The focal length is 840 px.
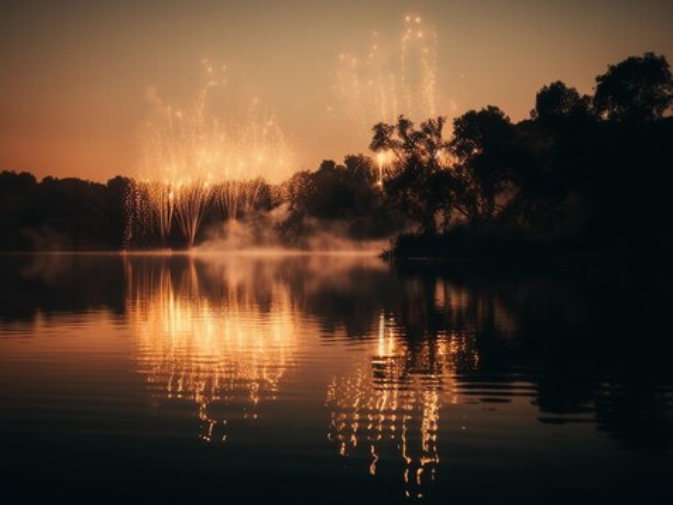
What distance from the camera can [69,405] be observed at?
18.5 meters

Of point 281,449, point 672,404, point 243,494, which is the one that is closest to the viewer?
point 243,494

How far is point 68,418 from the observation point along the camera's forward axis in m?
17.2

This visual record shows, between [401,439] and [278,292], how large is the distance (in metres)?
40.8

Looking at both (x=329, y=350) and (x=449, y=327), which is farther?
(x=449, y=327)

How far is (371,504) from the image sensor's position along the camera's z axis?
38.9 ft

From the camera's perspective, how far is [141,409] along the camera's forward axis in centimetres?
1804

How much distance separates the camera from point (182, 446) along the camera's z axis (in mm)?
14888

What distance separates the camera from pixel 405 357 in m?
26.2

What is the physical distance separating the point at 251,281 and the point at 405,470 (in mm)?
58010

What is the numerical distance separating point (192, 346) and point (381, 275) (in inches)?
2048

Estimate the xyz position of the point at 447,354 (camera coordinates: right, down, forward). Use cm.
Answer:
(356, 327, 2701)

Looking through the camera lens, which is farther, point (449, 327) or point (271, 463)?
point (449, 327)

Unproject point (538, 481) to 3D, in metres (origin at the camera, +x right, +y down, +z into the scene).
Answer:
(3.09, 3.51, 13.00)

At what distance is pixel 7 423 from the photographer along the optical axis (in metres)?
16.6

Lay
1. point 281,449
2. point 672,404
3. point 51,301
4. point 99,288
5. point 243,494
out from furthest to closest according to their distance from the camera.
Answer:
point 99,288 > point 51,301 > point 672,404 > point 281,449 > point 243,494

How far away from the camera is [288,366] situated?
2440 centimetres

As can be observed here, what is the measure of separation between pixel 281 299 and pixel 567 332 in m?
20.6

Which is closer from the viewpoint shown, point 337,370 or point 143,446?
point 143,446

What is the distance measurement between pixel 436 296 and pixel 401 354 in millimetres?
25820

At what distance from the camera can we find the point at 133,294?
180 feet

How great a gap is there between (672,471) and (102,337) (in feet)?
72.8

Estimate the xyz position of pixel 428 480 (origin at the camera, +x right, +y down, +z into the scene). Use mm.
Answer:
(1402, 3490, 12923)
